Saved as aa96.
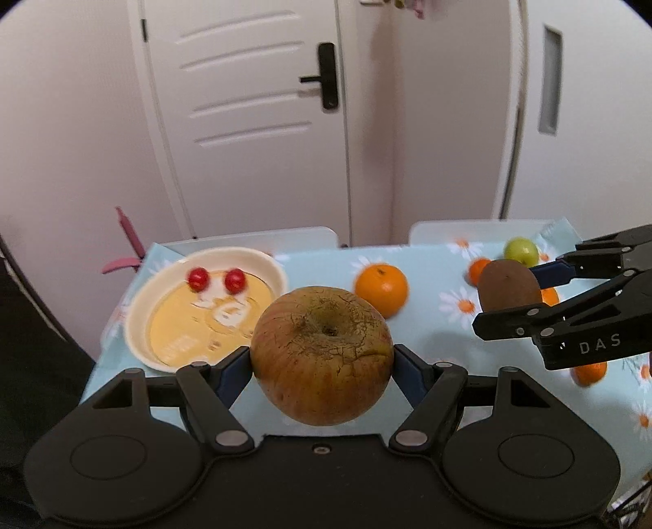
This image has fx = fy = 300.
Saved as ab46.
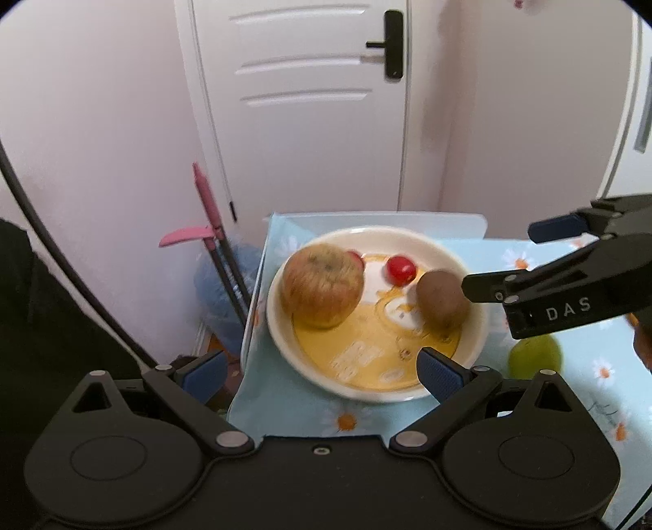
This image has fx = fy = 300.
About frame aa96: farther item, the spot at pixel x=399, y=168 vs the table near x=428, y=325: spot at pixel x=399, y=168
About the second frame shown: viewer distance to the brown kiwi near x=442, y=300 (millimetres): 255
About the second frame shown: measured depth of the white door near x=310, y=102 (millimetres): 1004
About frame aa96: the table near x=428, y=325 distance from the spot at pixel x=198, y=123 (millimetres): 1206
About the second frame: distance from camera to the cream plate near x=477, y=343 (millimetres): 226
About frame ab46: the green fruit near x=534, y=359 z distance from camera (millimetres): 201
